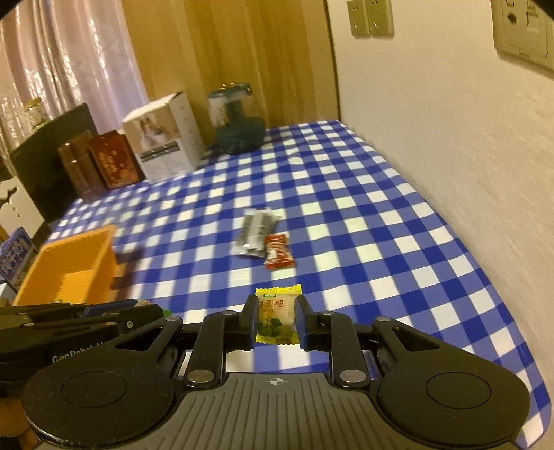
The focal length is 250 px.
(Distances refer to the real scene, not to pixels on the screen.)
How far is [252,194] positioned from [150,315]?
327 mm

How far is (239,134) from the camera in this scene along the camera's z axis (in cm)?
56.2

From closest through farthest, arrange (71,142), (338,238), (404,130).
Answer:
1. (338,238)
2. (404,130)
3. (71,142)

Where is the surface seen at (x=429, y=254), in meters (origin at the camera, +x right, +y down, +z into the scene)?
(0.194, 0.019, 0.286)

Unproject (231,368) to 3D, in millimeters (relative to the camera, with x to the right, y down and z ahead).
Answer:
(-44, 128, 233)

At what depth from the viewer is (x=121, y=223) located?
48.9cm

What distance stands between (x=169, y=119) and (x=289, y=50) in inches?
13.89

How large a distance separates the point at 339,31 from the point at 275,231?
52.6 centimetres

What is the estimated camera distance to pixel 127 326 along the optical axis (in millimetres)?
135

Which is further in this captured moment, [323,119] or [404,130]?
[323,119]

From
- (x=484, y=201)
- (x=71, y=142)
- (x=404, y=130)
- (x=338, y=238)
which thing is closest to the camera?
(x=484, y=201)

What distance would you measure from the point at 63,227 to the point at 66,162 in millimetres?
181

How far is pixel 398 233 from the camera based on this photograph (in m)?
0.32

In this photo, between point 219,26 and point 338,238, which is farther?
point 219,26

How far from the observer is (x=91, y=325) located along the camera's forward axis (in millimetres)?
112

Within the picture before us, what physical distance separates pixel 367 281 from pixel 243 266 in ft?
0.52

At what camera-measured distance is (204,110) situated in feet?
2.01

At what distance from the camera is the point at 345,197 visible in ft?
1.32

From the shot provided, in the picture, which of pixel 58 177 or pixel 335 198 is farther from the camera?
pixel 58 177

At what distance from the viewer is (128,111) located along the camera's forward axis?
4.152 feet

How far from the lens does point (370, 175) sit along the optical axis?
1.433ft

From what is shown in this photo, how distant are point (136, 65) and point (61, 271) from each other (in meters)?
0.54

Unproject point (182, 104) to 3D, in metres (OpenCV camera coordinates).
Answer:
(-0.227, -0.329, 0.537)
